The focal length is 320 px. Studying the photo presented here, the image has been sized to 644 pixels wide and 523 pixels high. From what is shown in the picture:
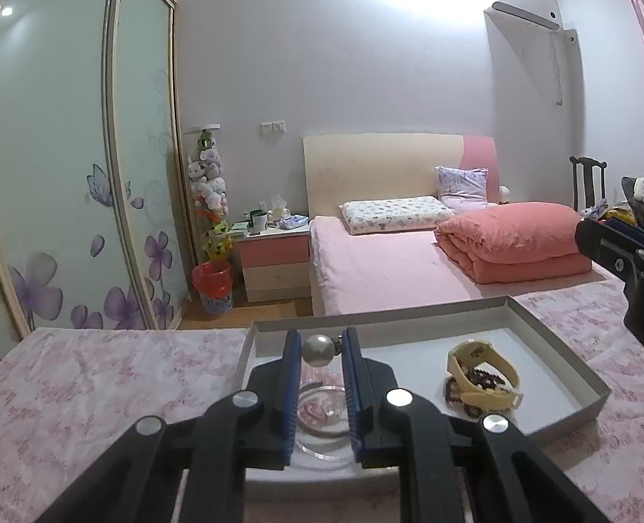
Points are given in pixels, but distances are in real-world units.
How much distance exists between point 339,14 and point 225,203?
1.601 m

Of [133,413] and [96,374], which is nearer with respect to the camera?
[133,413]

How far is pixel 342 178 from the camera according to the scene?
2079 millimetres

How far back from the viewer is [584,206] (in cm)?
187.1

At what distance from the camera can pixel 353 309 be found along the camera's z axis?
1.043 m

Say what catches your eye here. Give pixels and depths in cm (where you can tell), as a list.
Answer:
- clear glass dish (323,420)
- short stud (319,349): 12.5 cm

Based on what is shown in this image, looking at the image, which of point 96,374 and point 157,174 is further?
point 157,174

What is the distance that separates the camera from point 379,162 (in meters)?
2.064

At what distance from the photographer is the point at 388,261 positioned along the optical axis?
1.393m

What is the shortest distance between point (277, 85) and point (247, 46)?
15.28 inches

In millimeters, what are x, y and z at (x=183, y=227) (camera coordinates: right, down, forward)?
(-974, -241, 2070)

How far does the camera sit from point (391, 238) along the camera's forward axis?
1680 mm

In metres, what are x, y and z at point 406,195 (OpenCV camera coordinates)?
(0.587, -0.463, 2.132)

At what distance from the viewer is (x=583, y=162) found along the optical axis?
1.763 m

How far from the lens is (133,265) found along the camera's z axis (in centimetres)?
135.9

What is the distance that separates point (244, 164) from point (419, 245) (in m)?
1.288

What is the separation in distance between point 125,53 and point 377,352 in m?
1.789

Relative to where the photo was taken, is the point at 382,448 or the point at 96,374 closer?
the point at 382,448
